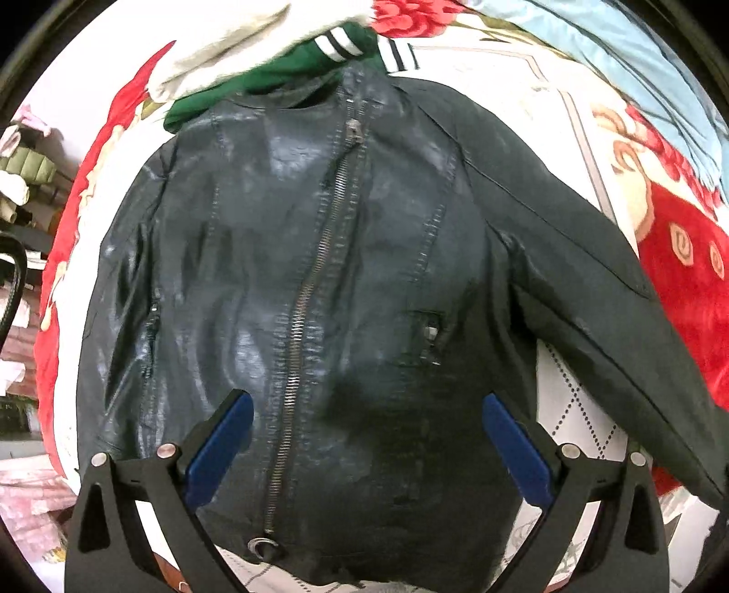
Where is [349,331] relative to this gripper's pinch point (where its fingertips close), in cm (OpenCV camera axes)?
(-1.2, -2.1, 9.3)

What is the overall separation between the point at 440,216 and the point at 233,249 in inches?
7.90

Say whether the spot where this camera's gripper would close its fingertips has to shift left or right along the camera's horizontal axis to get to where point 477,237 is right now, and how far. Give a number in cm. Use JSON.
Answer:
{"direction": "right", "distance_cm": 10.2}

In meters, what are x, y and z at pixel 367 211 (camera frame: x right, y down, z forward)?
(0.003, -0.092, 0.239)

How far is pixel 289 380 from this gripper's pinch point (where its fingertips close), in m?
0.105

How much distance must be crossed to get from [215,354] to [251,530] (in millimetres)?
174

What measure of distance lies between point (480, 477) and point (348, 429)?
0.400 feet

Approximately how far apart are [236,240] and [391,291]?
162 mm

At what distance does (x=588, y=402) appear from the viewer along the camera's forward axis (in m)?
0.198

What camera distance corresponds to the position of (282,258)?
240 millimetres

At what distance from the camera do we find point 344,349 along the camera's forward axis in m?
0.220

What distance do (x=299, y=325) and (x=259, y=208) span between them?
0.423 feet

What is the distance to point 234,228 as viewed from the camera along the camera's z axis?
0.253 m

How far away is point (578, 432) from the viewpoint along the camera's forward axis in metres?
0.195

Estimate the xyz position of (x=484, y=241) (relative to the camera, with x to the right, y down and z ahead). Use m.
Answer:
(0.107, -0.066, 0.227)

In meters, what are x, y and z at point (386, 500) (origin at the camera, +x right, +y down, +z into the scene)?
(0.019, 0.153, 0.192)

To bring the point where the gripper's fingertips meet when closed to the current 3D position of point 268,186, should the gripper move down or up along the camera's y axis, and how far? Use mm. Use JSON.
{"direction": "up", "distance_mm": 167}

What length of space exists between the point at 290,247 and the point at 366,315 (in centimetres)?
9.3

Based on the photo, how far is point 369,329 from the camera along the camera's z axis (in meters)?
0.222

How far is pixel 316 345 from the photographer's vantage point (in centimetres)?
21.9

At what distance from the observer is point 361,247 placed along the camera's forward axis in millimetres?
236

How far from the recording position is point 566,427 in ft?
0.655
